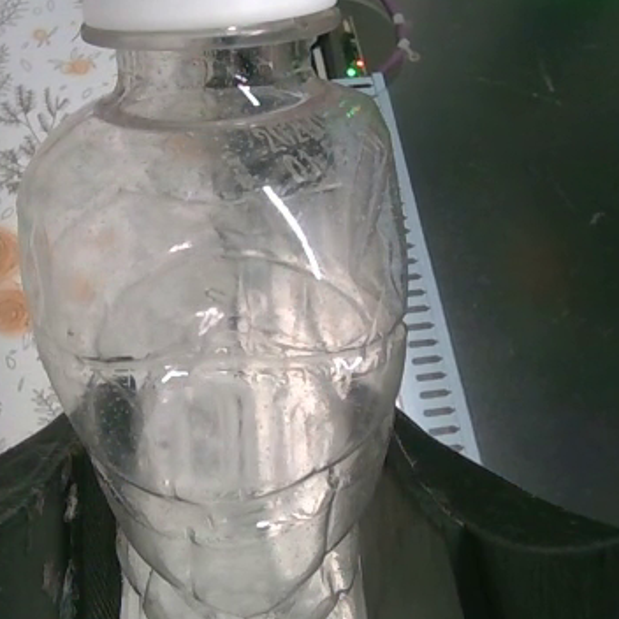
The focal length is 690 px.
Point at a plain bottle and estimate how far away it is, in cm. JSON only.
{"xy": [208, 340], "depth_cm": 7.8}
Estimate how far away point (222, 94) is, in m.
0.079
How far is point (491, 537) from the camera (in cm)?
6.7
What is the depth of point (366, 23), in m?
0.526
